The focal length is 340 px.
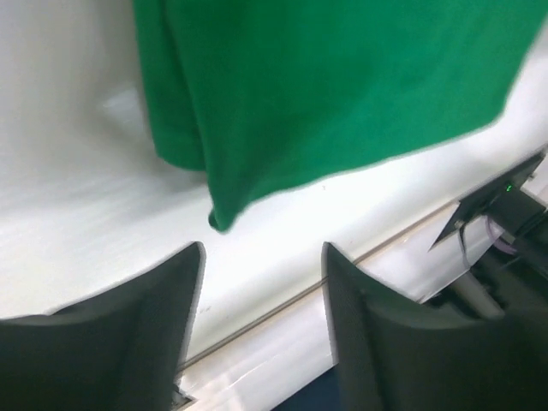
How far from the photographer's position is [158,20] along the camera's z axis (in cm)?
10.8

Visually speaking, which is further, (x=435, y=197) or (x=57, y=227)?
(x=435, y=197)

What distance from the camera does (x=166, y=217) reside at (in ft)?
0.595

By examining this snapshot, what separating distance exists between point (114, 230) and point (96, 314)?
109 mm

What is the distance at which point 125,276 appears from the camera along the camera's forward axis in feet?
0.642

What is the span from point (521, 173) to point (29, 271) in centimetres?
59.7

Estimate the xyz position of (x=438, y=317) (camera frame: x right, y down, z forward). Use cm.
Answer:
(3.5, 2.3, 7.0)

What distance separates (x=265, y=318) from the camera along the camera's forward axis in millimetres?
357

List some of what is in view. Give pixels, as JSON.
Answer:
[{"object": "green cloth", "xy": [325, 86]}]

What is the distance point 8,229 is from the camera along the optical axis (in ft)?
0.447

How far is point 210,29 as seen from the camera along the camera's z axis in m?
0.111

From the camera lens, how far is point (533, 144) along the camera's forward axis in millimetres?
469

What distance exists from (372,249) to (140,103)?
0.331m

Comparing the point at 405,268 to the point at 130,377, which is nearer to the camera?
the point at 130,377

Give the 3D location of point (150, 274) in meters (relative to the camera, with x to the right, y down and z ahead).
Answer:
(-0.038, 0.020, 0.103)

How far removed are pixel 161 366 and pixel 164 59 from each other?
0.100 meters

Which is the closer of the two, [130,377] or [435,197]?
[130,377]

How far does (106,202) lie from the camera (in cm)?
15.3
